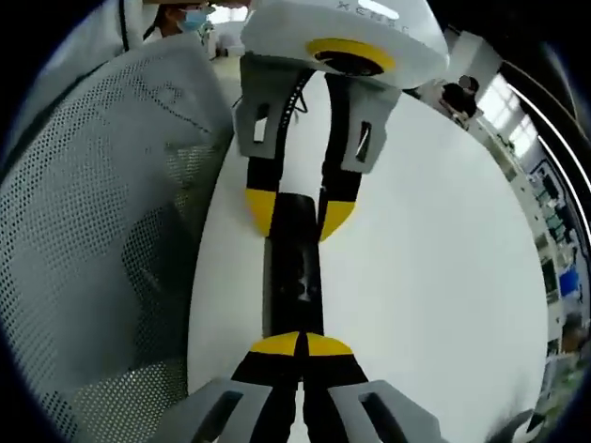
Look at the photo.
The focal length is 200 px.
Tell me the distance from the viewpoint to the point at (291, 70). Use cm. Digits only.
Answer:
8.7
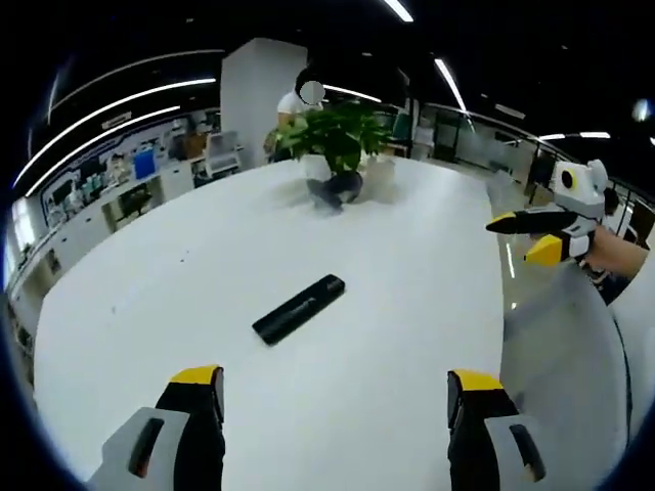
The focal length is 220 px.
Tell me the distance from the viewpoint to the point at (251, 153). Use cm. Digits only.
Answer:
235.8
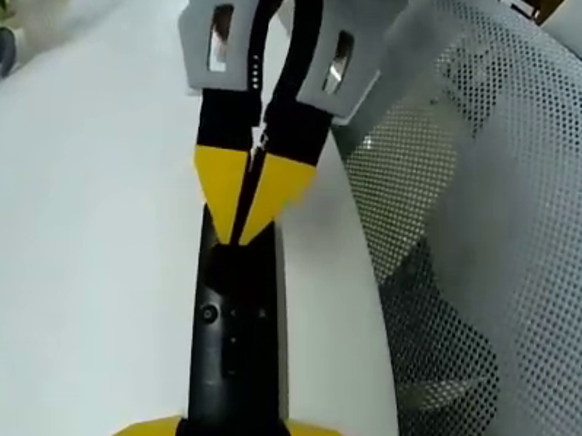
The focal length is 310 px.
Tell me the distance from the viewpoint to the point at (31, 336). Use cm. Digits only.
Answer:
11.5
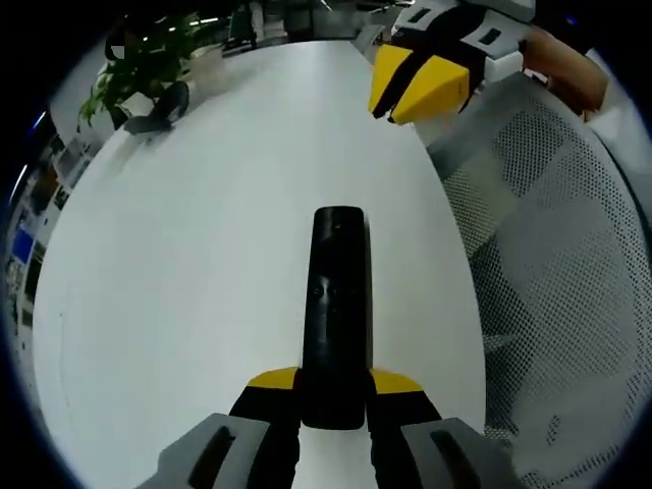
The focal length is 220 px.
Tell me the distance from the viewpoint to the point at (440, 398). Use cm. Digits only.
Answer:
11.5
